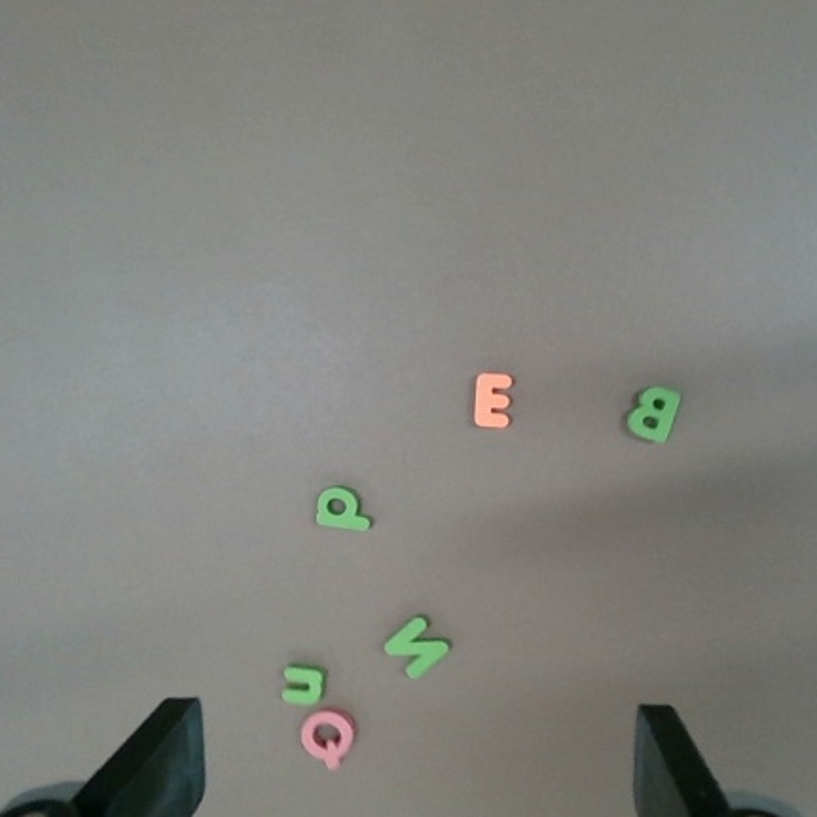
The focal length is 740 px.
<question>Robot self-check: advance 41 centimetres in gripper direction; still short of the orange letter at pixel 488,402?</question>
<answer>no</answer>
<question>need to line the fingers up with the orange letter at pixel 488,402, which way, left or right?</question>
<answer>right</answer>
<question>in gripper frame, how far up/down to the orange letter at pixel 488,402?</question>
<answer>up 7.4 centimetres</answer>
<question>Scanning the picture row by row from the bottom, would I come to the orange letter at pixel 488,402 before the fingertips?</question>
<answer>no</answer>
